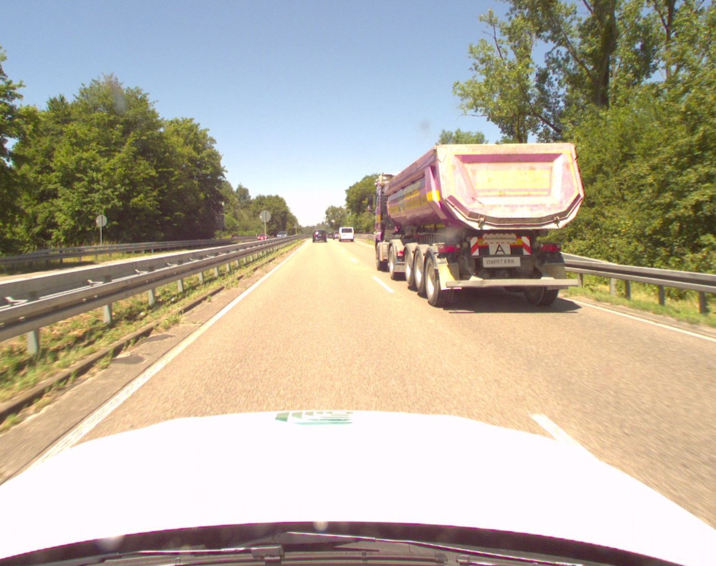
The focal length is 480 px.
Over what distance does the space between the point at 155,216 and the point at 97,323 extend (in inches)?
1499

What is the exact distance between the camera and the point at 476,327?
795 centimetres

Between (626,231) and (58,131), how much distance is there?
122ft

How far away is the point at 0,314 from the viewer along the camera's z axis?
5.19 metres

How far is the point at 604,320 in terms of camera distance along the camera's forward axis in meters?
8.58

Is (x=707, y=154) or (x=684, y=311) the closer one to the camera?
(x=684, y=311)

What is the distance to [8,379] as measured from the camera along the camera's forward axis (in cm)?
439

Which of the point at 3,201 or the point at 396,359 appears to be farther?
the point at 3,201

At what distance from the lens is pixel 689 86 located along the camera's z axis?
13141mm

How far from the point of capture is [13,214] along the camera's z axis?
21693mm

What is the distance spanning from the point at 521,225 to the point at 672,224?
8418 mm

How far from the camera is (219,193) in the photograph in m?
66.6

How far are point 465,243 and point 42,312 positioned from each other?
7230 millimetres

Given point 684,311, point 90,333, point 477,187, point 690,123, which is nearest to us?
point 90,333

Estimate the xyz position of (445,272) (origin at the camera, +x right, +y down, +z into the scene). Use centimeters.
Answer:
(149, -21, 890)

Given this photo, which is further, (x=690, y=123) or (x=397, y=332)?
(x=690, y=123)

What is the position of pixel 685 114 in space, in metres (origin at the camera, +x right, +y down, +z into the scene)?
(7.87, -4.10, 12.28)

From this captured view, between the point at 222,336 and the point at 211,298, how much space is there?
3.84 metres

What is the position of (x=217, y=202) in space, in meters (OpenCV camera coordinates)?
(-20.53, -11.35, 66.78)

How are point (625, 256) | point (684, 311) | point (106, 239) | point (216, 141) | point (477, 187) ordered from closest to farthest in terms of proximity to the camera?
point (477, 187)
point (684, 311)
point (625, 256)
point (106, 239)
point (216, 141)

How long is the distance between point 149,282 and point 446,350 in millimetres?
5407

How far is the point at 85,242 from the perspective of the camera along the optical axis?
35016 millimetres

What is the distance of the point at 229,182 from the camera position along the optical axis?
5749 centimetres
